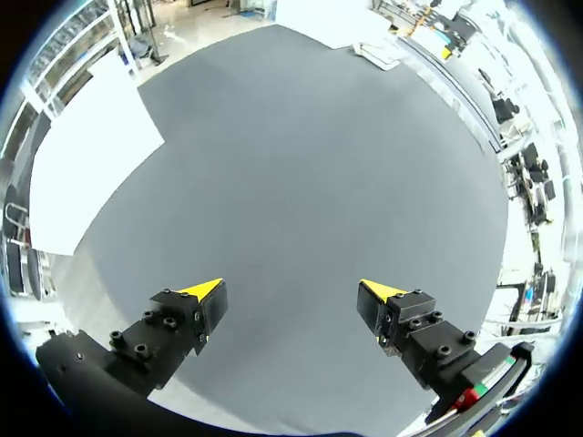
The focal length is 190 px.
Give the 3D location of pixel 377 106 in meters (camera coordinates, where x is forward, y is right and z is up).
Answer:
(0.405, 0.224, 0.285)

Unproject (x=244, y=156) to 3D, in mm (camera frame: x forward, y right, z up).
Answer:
(323, -82, 108)

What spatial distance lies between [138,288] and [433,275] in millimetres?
582

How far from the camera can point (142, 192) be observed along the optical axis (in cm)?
28.2

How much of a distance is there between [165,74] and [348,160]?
0.570 metres

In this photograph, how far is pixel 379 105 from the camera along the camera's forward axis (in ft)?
1.340

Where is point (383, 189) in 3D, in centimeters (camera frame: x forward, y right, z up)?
(34.5, 18.0, 5.3)

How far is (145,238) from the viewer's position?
0.873ft

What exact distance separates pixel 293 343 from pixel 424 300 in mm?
262

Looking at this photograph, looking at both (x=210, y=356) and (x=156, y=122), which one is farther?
(x=156, y=122)

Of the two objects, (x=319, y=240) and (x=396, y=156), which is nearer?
(x=319, y=240)

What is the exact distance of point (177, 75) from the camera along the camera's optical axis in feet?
1.169

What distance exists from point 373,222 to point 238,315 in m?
0.278

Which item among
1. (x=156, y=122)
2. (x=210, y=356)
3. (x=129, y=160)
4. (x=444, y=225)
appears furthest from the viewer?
(x=444, y=225)

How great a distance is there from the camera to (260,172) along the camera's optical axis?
320 mm

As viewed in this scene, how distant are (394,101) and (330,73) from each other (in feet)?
0.666

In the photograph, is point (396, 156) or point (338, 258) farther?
point (396, 156)

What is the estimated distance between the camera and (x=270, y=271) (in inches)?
11.23

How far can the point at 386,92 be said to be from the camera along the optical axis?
0.432 meters

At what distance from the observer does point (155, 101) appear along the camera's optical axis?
0.328m

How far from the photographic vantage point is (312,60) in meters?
0.423

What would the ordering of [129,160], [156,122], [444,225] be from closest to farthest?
[129,160] → [156,122] → [444,225]

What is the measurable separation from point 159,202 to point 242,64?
41.2cm
